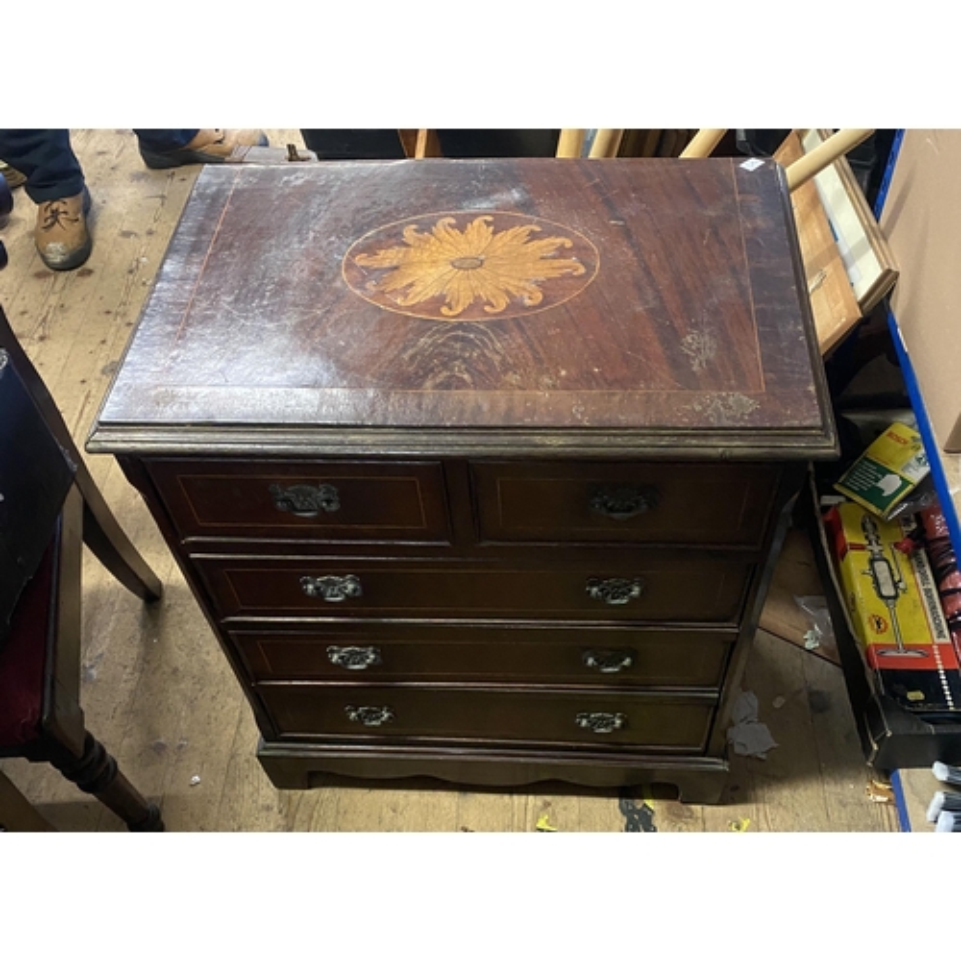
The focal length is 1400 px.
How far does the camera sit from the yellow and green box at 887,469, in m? Estimated at 1.690 m.
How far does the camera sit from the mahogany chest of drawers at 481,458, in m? Estimated at 1.181 m.
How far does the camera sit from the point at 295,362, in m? Estimated at 1.222 m.
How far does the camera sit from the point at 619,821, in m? Estimated at 1.575 m.
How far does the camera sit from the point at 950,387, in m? Estimated at 1.350 m.
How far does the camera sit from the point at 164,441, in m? Estimated at 1.189 m.
